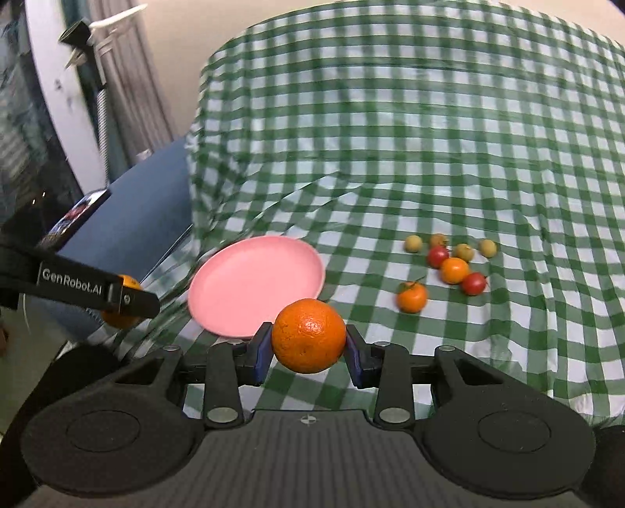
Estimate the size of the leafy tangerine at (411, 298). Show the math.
Real span ≈ 3.8 cm
Edges: (405, 311), (419, 283)
Span in pixels = √((419 - 405)² + (311 - 283)²) = 31 px
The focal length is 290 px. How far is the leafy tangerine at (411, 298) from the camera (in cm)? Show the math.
Distance from the camera = focal length · real span / span in pixels = 290 · 3.8 / 31 = 35.5 cm
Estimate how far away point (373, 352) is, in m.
0.103
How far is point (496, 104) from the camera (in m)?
0.480
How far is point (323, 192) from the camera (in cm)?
58.9
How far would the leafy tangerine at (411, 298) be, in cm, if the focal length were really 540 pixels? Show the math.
Distance from the camera = focal length · real span / span in pixels = 540 · 3.8 / 31 = 66.2 cm
